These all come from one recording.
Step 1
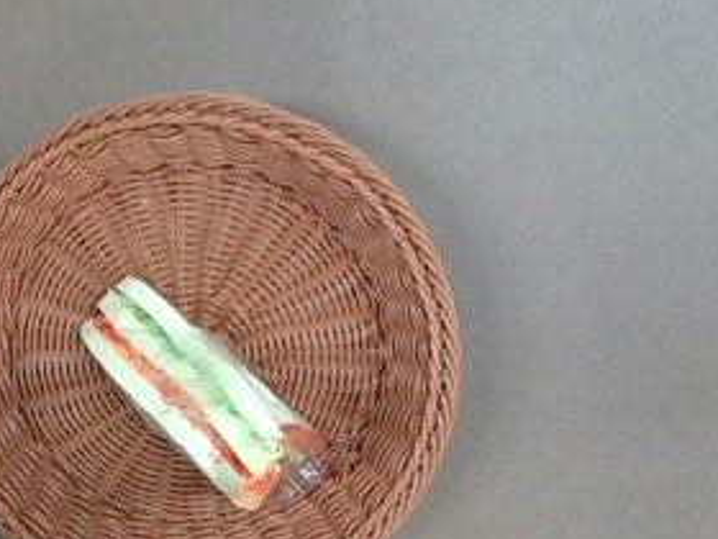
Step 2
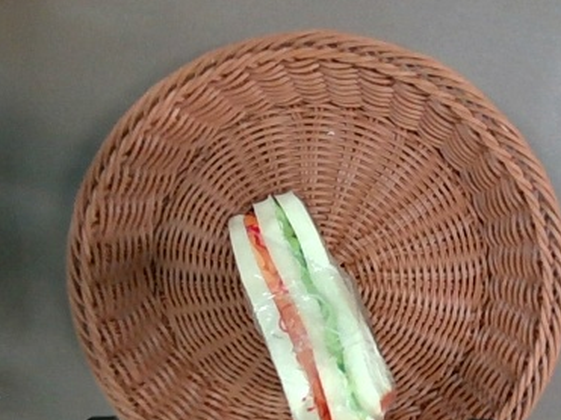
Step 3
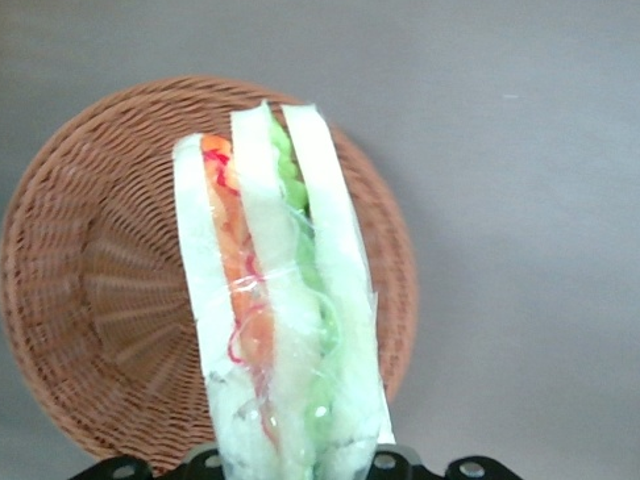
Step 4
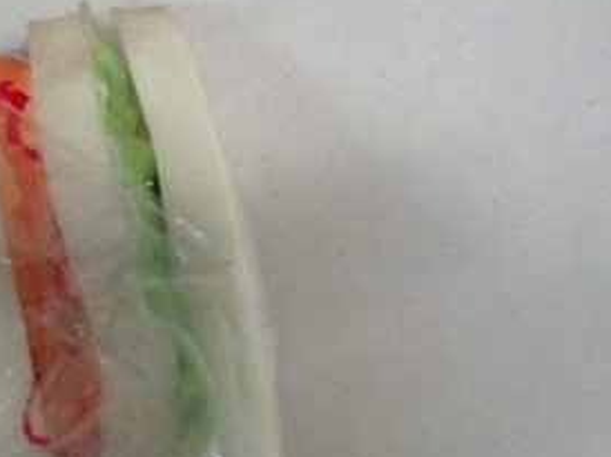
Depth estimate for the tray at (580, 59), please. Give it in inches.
7.2 in.

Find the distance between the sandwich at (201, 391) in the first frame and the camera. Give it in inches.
19.5 in.

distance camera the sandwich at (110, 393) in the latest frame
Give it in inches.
4.7 in.

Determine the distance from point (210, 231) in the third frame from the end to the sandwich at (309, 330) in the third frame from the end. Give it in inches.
4.4 in.

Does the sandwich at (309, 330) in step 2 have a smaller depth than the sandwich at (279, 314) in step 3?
No.

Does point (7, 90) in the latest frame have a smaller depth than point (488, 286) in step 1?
Yes.

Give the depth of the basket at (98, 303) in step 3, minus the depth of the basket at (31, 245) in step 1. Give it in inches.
-5.8 in.

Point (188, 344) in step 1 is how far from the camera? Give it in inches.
20.2 in.

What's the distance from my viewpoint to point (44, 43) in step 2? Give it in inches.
15.5 in.

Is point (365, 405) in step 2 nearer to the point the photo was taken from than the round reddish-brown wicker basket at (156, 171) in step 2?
Yes.

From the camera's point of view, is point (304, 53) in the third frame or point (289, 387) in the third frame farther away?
Point (304, 53) in the third frame.

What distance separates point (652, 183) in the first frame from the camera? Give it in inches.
23.6 in.

